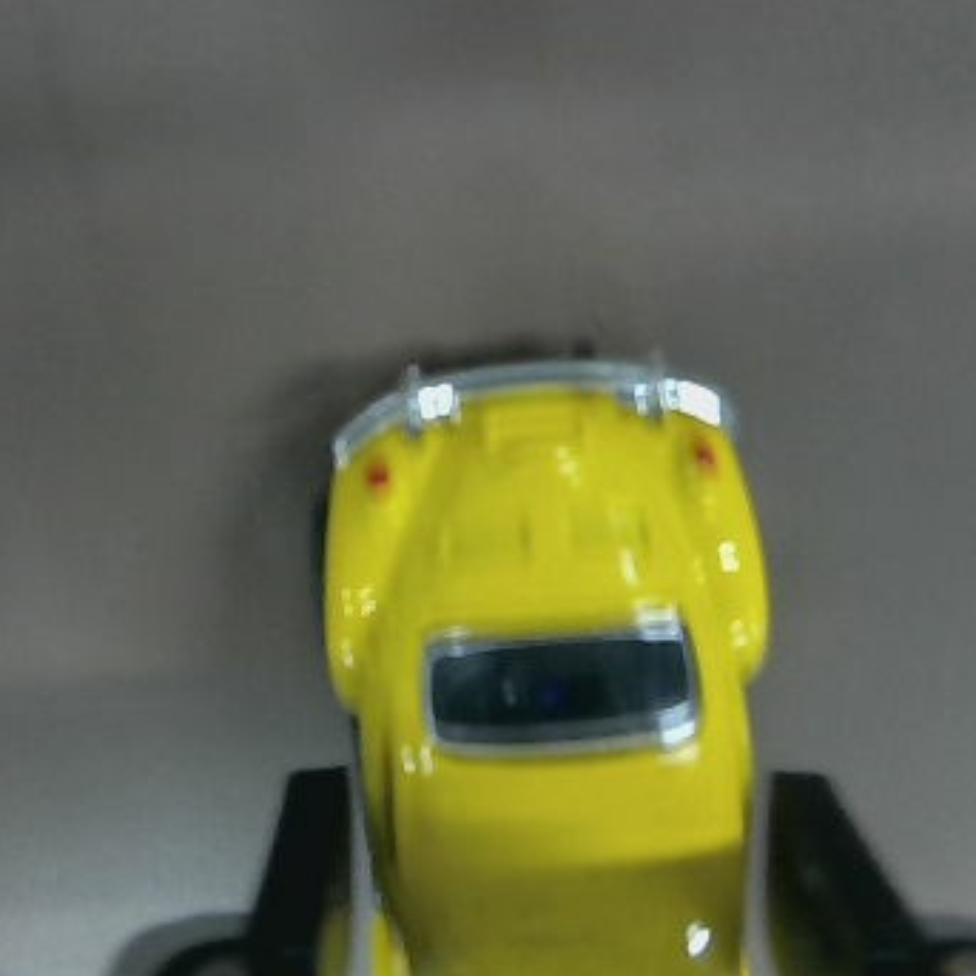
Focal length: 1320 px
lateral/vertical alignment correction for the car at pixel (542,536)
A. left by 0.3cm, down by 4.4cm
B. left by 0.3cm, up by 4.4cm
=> B.
